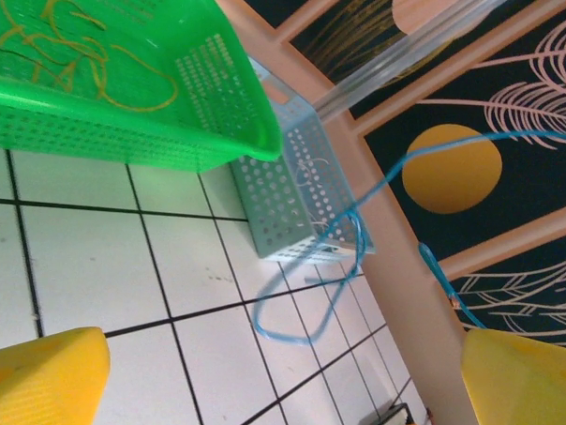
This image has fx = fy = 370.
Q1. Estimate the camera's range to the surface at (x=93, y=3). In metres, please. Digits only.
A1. 0.392

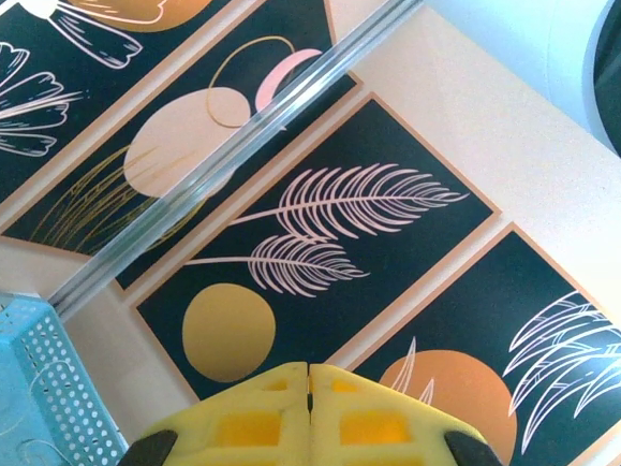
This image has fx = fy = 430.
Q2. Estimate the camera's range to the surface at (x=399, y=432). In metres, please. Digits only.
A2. 0.070

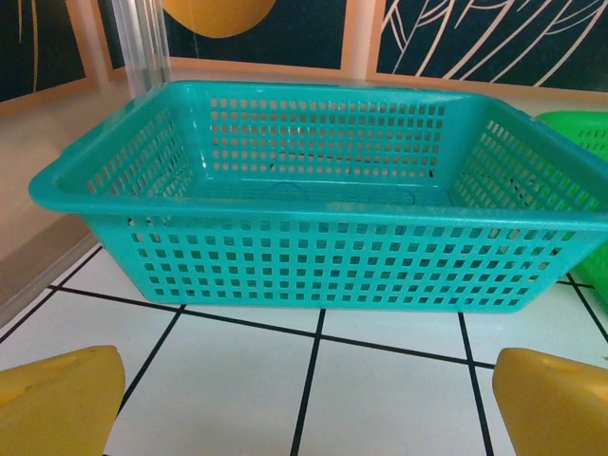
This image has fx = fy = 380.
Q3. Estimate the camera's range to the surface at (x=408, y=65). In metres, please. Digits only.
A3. 0.426

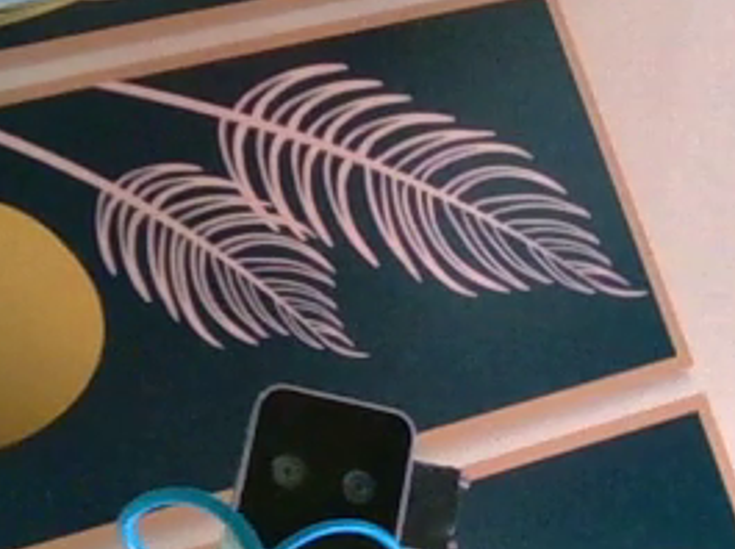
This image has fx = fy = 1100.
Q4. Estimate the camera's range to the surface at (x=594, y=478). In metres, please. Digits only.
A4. 0.809

